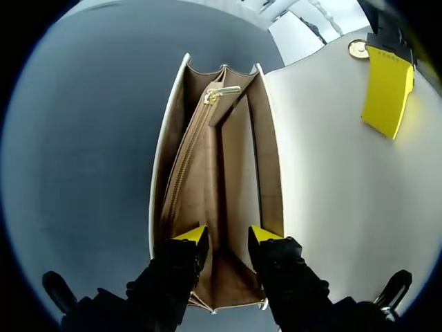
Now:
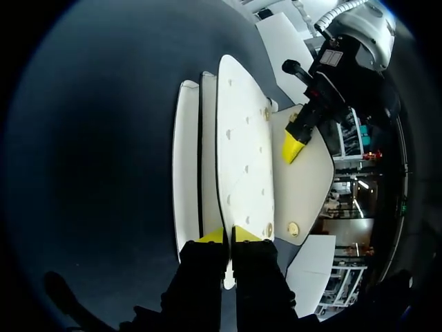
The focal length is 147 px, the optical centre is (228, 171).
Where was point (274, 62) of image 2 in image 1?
[288, 64]
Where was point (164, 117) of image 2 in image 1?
[153, 129]
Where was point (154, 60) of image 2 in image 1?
[147, 86]
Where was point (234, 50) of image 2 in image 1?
[233, 59]
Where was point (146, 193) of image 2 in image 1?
[135, 183]
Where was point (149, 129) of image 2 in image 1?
[141, 139]
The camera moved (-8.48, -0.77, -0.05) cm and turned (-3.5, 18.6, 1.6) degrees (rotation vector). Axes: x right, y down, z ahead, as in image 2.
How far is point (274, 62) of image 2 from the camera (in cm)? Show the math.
Same point in image 1: (288, 64)
Lens distortion: too large to triangulate
Depth ≈ 36.1 cm
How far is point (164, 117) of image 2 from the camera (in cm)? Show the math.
Same point in image 1: (153, 129)
Lens distortion: too large to triangulate
Depth ≈ 12.5 cm
